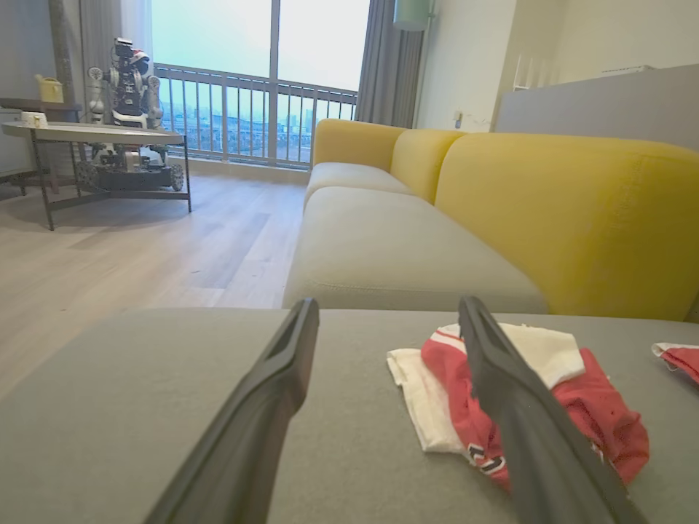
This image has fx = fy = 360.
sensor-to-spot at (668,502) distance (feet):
0.8
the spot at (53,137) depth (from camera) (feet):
5.6
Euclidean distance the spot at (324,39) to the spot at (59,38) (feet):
7.2
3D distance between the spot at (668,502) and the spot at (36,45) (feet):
13.0
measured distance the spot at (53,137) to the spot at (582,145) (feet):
6.9
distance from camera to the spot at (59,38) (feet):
9.2
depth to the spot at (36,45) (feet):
9.0
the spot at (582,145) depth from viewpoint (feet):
2.6
